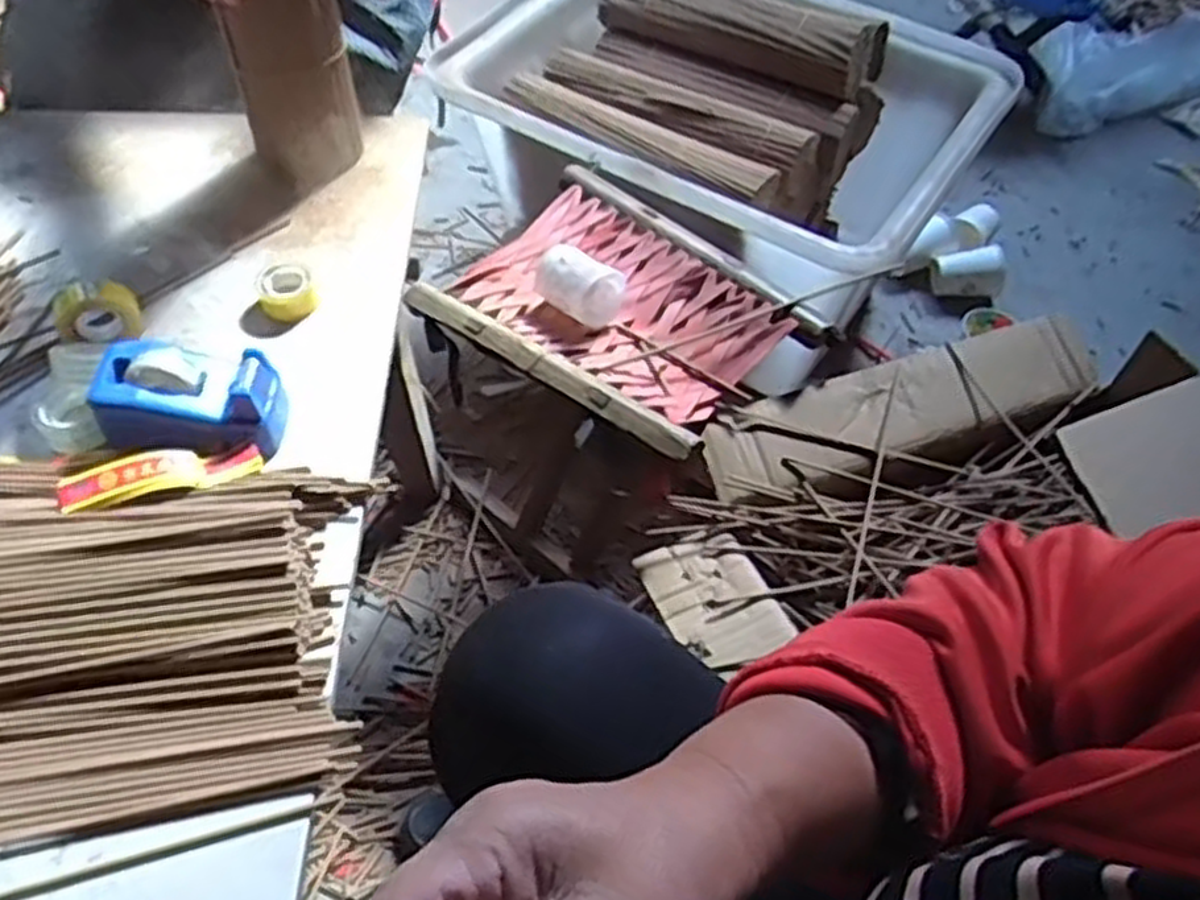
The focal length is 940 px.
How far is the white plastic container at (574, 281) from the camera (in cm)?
83.0
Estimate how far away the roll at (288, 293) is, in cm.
64.8
